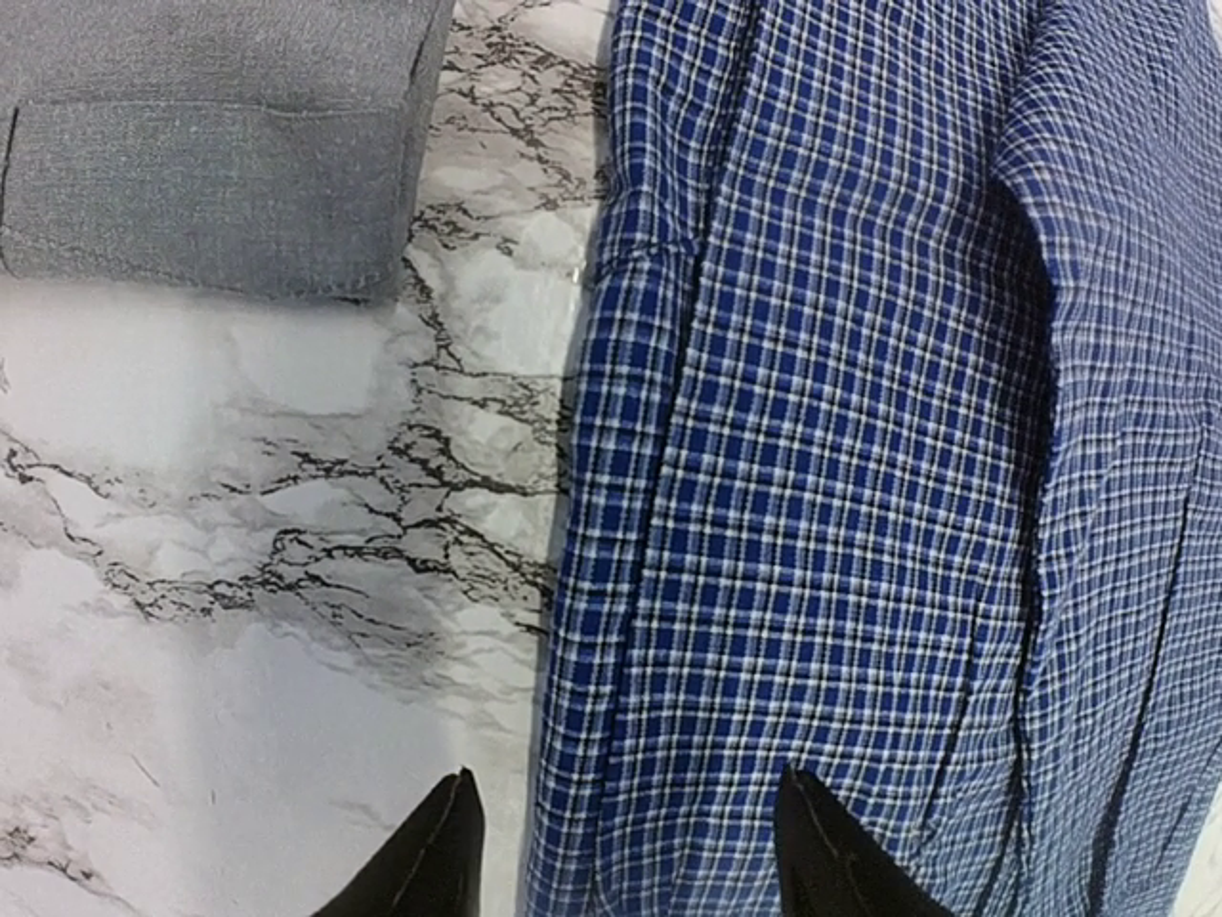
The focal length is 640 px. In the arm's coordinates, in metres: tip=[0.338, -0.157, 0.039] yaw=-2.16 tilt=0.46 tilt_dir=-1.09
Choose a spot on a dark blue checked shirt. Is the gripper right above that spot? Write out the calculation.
Dark blue checked shirt: at (892, 549)
Spot straight below the gripper: (601, 746)
Offset right in the picture ≈ 0.065 m
Offset up in the picture ≈ 0.034 m
Picture right, in the arm's axes = (cos(yaw), sin(yaw)) = (cos(-2.16), sin(-2.16)) = (-0.556, -0.831)
Picture up, in the arm's axes = (-sin(yaw), cos(yaw)) = (0.831, -0.556)
Move = offset right × picture right + offset up × picture up = 0.065 × (-0.556, -0.831) + 0.034 × (0.831, -0.556) = (-0.008, -0.073) m
New position = tip + move = (0.338, -0.157) + (-0.008, -0.073) = (0.330, -0.230) m
Length of the move = √((-0.008)² + (-0.073)²) = 0.073 m
Lined up (within 0.02 m)? 0.073 ≥ 0.02, so no
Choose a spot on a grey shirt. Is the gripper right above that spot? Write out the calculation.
Grey shirt: at (231, 144)
Spot straight below the gripper: (601, 746)
Offset right in the picture ≈ -0.063 m
Offset up in the picture ≈ 0.106 m
Picture right, in the arm's axes = (cos(yaw), sin(yaw)) = (cos(-2.16), sin(-2.16)) = (-0.556, -0.831)
Picture up, in the arm's axes = (-sin(yaw), cos(yaw)) = (0.831, -0.556)
Move = offset right × picture right + offset up × picture up = -0.063 × (-0.556, -0.831) + 0.106 × (0.831, -0.556) = (0.123, -0.007) m
New position = tip + move = (0.338, -0.157) + (0.123, -0.007) = (0.461, -0.164) m
Length of the move = √(0.123² + (-0.007)²) = 0.123 m
Lined up (within 0.02 m)? 0.123 ≥ 0.02, so no
